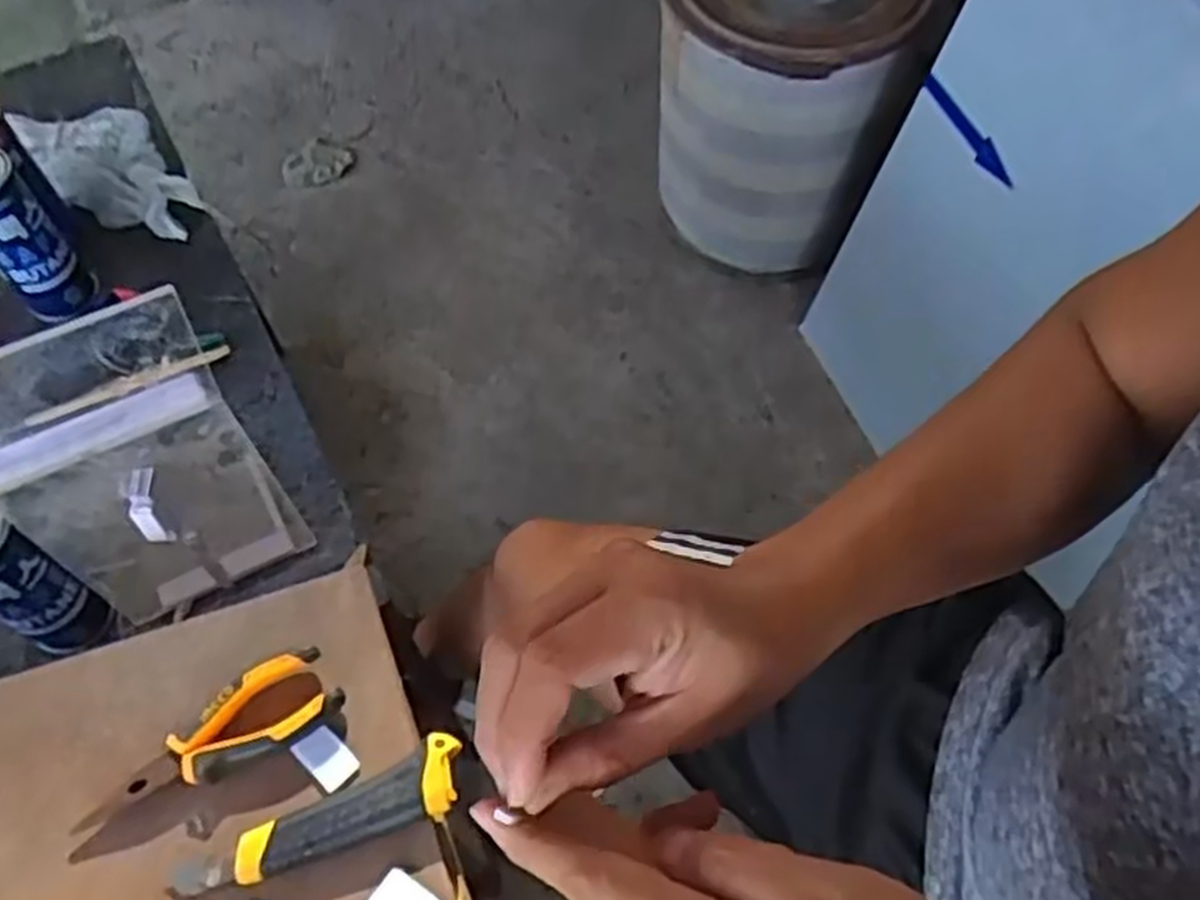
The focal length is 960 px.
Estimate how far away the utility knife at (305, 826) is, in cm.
54.2
